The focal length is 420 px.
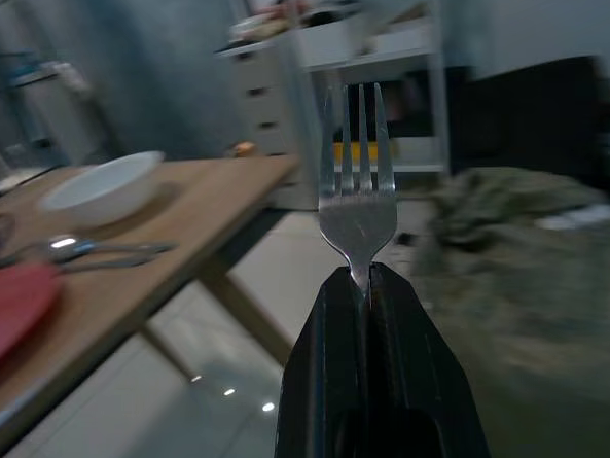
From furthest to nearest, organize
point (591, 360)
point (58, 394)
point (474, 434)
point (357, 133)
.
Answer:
point (591, 360) > point (58, 394) > point (357, 133) > point (474, 434)

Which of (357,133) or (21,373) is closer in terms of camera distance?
(357,133)

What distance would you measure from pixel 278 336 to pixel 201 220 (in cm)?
29.2

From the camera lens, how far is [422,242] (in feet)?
2.46

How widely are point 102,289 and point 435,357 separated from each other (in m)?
0.42

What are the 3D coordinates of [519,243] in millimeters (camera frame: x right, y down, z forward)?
(342, 23, 655)

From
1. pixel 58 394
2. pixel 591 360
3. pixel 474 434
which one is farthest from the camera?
pixel 591 360

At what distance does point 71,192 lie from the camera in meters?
0.59

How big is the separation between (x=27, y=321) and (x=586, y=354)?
0.65 m

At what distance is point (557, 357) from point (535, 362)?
2.7 centimetres

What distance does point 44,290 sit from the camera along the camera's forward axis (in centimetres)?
43.0

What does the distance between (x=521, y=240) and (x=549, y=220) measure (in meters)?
0.06

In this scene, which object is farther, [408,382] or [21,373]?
[21,373]

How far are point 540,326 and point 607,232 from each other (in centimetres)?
18.0

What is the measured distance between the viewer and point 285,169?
55.0 cm

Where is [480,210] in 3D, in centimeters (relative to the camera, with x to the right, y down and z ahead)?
(30.8, -3.3, 72.2)

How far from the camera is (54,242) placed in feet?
1.90

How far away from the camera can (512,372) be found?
0.56m

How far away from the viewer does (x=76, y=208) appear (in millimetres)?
560

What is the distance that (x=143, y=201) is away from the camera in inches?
22.37

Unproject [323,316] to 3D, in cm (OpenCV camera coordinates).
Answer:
(0.4, 1.6, 7.9)

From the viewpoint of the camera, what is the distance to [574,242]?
0.62m

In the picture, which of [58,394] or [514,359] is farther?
[514,359]
